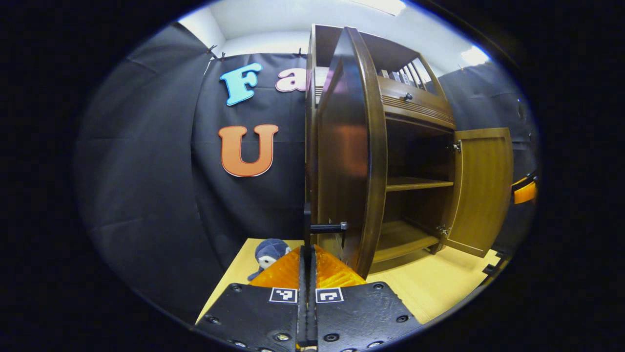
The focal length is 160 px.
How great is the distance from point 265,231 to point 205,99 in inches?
35.37

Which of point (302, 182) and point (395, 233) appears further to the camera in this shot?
point (302, 182)

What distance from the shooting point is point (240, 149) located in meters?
0.715

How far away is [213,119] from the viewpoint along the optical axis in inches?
25.46

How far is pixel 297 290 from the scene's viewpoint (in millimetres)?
63

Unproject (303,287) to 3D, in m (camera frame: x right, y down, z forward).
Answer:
(-0.004, 0.070, 0.067)

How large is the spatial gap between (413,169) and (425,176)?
0.329 feet

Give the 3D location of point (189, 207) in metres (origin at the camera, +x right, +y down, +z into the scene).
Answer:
(-0.566, 0.158, 0.554)

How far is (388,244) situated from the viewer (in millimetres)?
506

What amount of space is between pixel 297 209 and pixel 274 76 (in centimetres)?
85.9

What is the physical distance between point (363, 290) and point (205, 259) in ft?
2.936

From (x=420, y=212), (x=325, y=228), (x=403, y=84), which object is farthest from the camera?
(x=420, y=212)

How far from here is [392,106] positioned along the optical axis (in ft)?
1.102

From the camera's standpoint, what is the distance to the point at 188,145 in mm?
558

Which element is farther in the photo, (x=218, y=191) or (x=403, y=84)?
(x=218, y=191)

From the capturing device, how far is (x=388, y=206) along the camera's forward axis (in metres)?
0.723

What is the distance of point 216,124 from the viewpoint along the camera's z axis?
65.7 cm

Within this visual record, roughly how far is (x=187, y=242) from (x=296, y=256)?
729 mm

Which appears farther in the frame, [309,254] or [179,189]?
[179,189]

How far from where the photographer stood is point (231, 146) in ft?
2.286

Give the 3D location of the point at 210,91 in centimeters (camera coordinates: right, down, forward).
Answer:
(-55.6, -54.6, 60.7)

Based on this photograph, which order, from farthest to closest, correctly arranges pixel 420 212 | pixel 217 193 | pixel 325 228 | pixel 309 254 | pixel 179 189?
pixel 217 193 > pixel 420 212 > pixel 179 189 > pixel 325 228 > pixel 309 254

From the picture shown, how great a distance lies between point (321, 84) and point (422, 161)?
23.01 inches
